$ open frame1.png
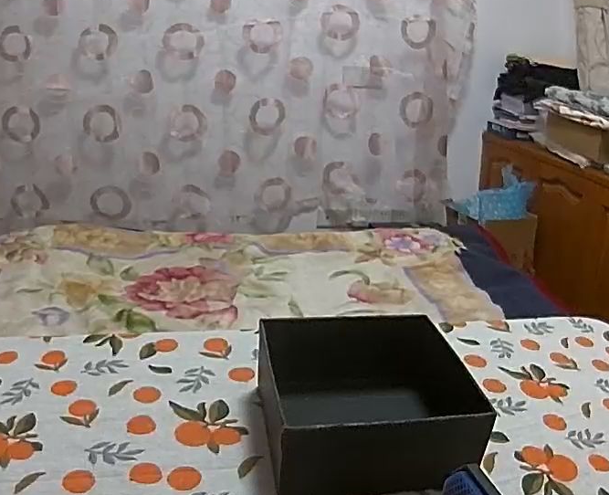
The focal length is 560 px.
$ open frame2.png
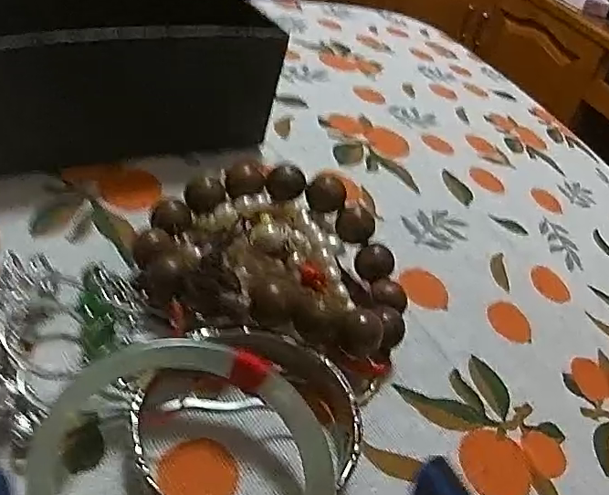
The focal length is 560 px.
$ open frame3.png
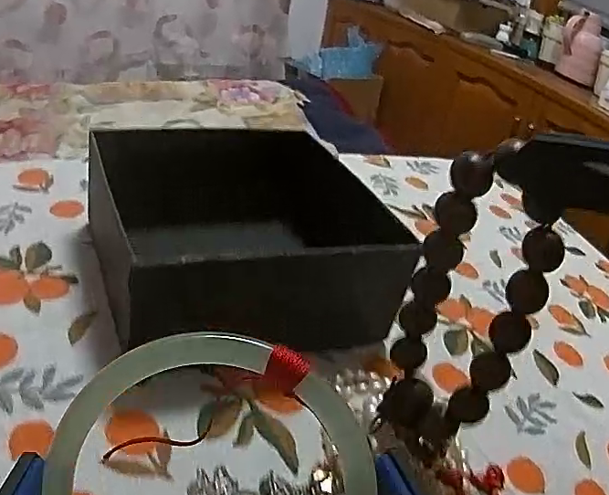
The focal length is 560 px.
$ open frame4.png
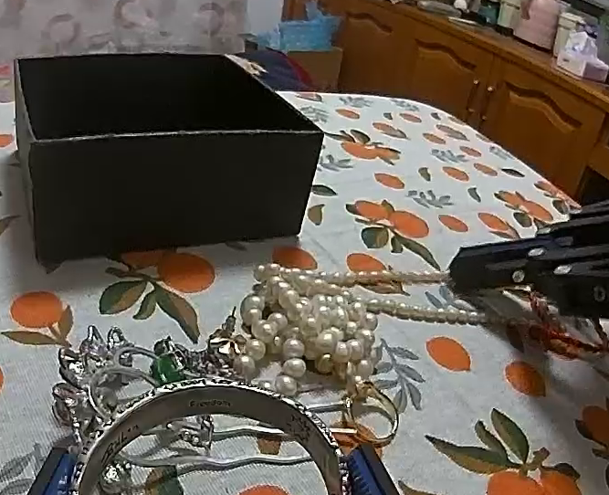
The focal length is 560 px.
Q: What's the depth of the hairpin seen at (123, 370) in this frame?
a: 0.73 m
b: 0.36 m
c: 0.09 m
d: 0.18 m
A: d
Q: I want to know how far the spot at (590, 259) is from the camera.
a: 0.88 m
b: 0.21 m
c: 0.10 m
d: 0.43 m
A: b
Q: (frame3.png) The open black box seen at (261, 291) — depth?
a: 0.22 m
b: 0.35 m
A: a
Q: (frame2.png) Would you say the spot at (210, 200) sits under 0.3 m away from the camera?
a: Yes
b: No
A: a
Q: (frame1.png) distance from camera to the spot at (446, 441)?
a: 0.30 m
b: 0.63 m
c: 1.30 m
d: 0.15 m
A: a
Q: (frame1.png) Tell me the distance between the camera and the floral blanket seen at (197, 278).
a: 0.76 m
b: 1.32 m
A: b
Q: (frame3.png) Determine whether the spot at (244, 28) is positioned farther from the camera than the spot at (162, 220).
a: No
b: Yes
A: b
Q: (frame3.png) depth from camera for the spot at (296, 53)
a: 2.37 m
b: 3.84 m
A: a
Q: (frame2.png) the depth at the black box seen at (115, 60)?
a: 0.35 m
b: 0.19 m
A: b
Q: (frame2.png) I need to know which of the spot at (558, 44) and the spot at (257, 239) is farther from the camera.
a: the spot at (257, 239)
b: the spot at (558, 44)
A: b
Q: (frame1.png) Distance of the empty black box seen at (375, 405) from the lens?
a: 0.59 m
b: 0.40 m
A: b
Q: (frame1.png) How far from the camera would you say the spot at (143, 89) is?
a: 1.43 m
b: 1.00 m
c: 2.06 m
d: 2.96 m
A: c
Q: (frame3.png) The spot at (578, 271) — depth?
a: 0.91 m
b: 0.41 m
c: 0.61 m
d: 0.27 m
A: b
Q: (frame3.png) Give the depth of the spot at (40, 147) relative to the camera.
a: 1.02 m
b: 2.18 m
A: a
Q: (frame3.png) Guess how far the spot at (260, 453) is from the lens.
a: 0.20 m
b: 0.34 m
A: a
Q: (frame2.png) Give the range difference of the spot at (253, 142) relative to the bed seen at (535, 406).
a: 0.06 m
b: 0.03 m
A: a
